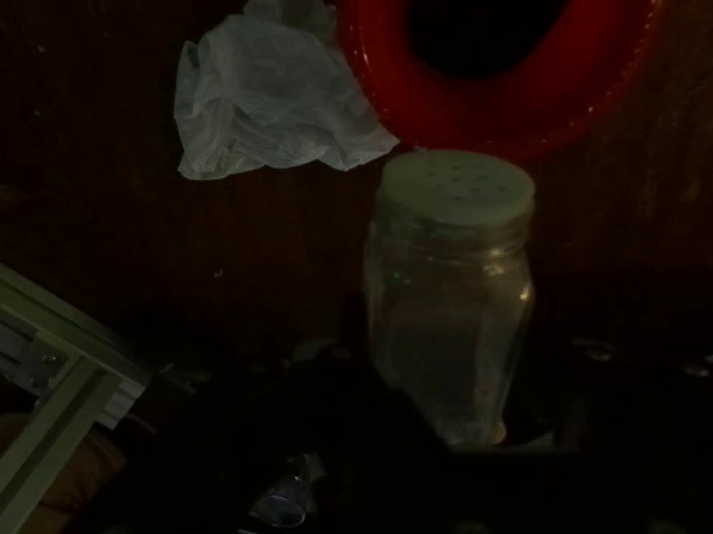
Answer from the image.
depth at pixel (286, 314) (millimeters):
460
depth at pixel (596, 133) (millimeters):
338
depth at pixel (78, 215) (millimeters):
428
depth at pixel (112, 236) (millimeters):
436
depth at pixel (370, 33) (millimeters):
282
